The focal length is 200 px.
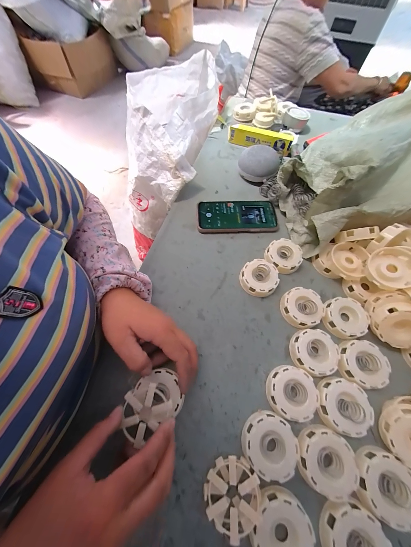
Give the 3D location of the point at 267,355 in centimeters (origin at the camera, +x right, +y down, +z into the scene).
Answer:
(9.6, 12.7, 30.8)

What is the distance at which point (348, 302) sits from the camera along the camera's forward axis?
13.05 inches

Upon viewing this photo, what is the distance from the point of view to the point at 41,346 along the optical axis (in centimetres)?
19.9

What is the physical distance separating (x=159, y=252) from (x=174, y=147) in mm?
216

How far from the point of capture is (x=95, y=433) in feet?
0.669

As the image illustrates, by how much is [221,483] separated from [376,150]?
554 millimetres

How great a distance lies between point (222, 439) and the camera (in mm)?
258

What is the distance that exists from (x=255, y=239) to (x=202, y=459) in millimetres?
356

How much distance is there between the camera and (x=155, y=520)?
223mm

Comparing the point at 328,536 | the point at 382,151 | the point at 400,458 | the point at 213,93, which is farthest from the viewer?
the point at 213,93

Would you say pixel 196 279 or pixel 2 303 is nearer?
pixel 2 303

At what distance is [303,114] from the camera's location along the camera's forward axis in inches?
21.27

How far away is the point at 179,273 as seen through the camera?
365mm

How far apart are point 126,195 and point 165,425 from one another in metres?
1.461

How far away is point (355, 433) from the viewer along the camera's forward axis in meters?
0.251

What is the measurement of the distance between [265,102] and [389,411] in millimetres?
756

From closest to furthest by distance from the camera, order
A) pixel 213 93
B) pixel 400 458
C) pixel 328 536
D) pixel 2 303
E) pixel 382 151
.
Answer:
pixel 2 303 → pixel 328 536 → pixel 400 458 → pixel 382 151 → pixel 213 93

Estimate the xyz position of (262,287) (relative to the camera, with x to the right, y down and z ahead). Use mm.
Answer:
(96, 23, 336)

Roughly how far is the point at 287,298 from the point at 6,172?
0.375m

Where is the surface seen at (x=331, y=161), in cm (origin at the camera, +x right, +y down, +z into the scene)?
(26.3, -23.5, 41.6)

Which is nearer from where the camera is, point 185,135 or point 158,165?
point 158,165

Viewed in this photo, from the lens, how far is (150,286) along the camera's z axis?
1.095 ft

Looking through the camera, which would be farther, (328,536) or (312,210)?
(312,210)
